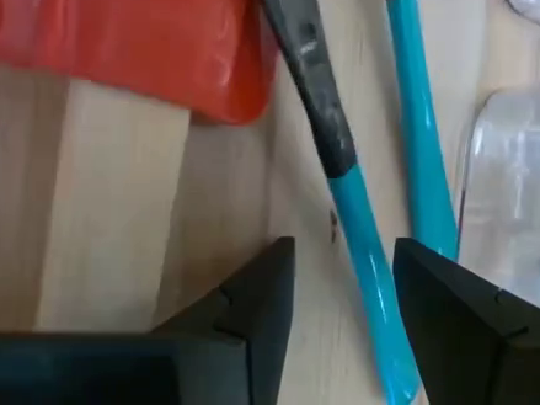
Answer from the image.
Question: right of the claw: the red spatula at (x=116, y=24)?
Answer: no

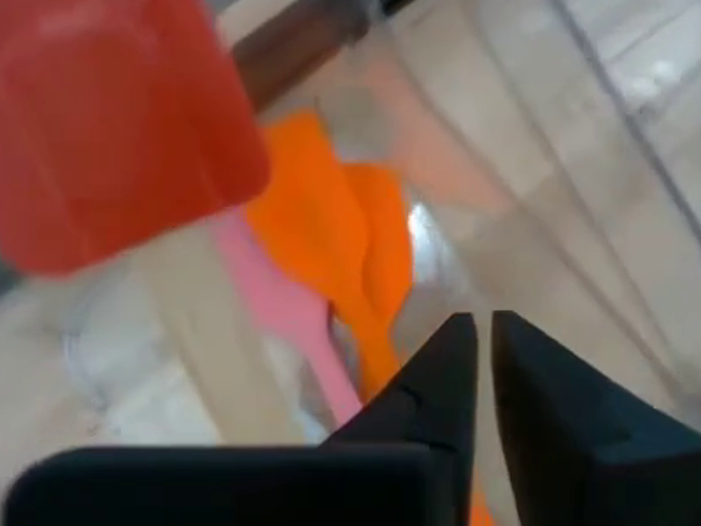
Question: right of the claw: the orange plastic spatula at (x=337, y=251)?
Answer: no

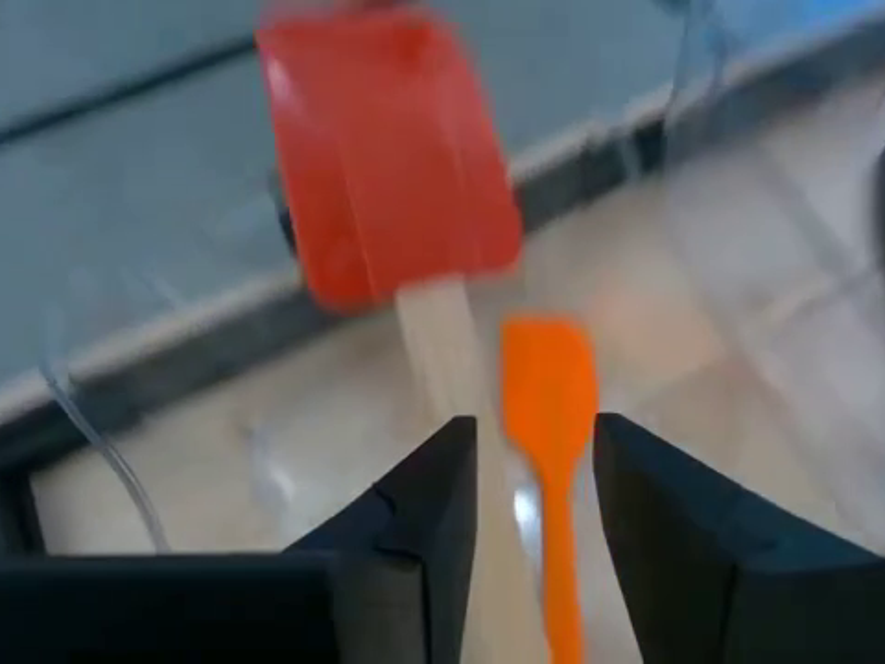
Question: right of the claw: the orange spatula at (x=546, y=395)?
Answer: yes

